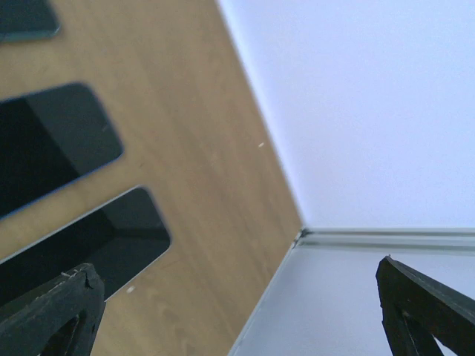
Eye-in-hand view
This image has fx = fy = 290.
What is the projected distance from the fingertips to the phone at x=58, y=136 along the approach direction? 5.6 in.
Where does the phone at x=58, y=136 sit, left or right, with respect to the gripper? Left.
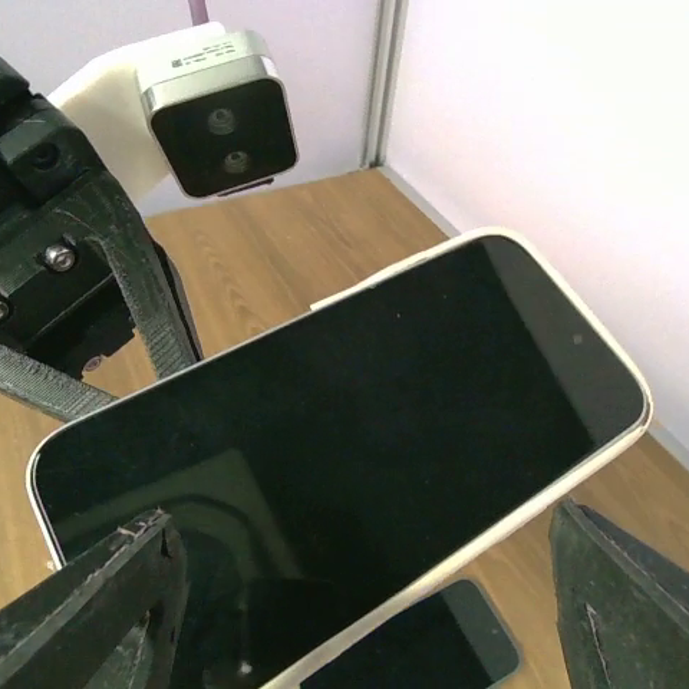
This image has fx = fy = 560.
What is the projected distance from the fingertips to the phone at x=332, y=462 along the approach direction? 1.4 in.
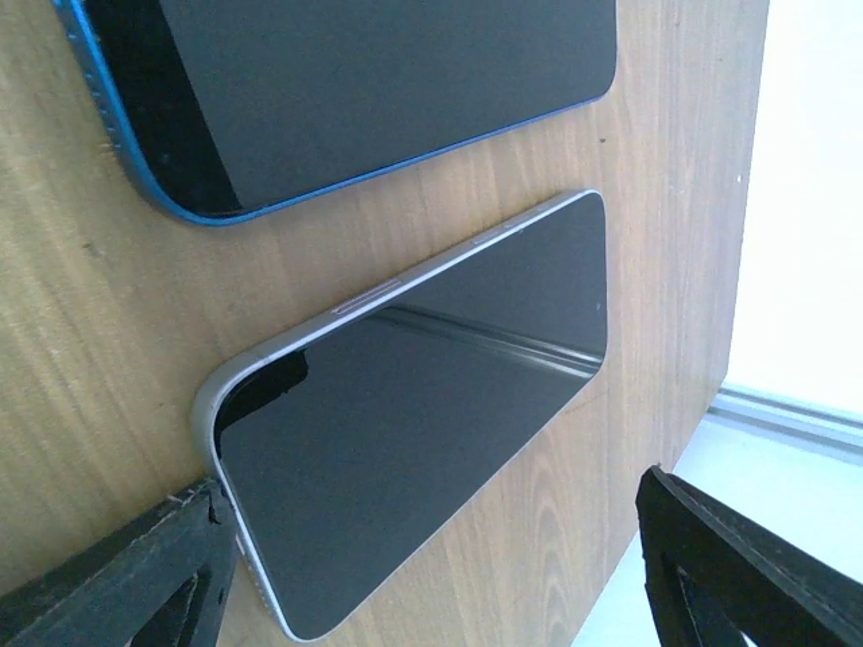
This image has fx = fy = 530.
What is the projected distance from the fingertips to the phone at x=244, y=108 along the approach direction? 0.7 in.
